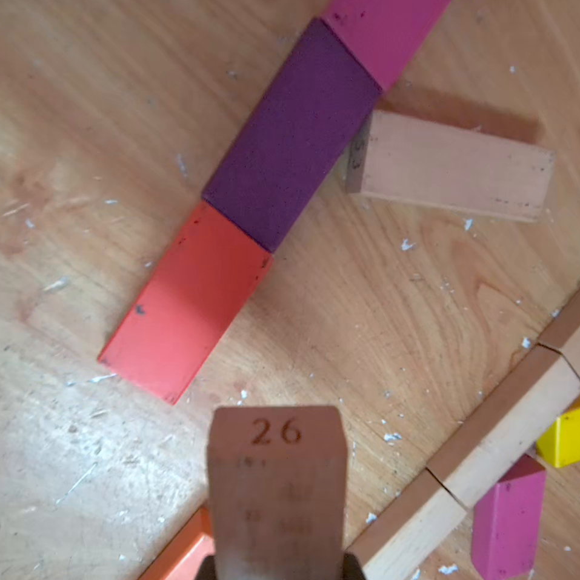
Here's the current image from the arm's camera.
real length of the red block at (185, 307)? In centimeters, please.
Approximately 6.0 centimeters.
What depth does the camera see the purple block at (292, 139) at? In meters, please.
It's about 0.128 meters away.
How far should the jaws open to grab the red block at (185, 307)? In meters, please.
Maybe 0.029 meters.
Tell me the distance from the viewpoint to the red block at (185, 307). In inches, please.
About 5.3 inches.
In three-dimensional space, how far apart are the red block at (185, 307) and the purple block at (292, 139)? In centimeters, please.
About 6.1 centimeters apart.
